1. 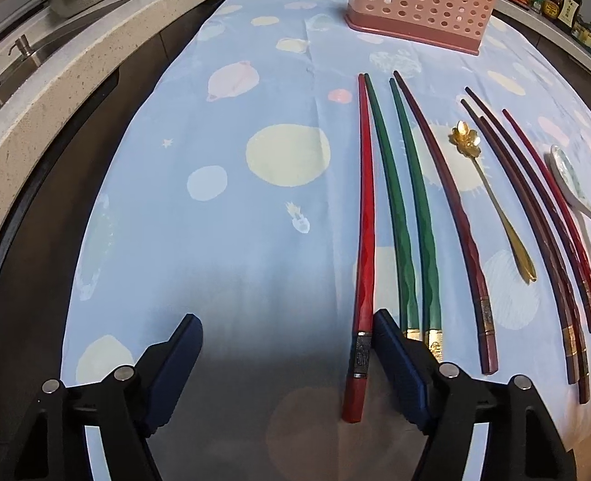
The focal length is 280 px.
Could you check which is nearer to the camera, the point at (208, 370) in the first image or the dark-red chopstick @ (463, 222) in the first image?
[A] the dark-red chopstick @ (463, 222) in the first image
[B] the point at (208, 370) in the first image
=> [B] the point at (208, 370) in the first image
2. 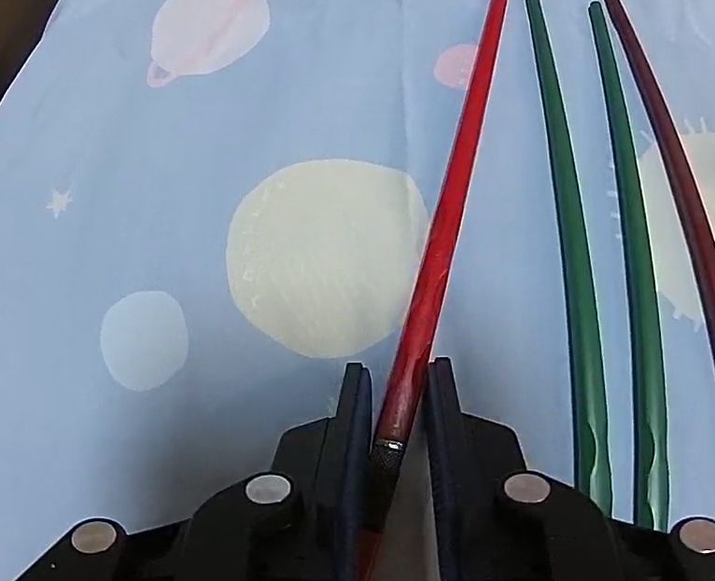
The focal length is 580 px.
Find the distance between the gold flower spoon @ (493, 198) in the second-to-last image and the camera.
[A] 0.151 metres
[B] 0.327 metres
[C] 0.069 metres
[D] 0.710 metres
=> [A] 0.151 metres
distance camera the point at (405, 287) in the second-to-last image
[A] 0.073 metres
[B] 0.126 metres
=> [B] 0.126 metres
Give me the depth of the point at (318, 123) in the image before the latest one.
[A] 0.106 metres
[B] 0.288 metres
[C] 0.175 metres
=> [C] 0.175 metres
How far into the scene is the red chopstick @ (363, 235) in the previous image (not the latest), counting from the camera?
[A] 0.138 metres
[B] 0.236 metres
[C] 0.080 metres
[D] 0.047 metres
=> [A] 0.138 metres
